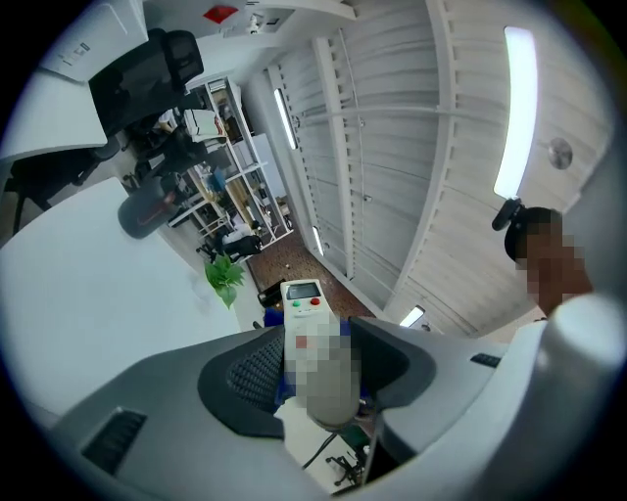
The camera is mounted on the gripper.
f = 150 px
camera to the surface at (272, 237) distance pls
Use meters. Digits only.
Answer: 3.963
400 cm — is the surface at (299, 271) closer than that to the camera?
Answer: No
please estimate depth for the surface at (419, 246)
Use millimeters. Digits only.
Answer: 1687
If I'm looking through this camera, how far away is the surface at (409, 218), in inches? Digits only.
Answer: 75.4
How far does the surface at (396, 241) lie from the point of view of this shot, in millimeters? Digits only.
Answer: 2349
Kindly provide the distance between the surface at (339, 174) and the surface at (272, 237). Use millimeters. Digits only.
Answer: 2473
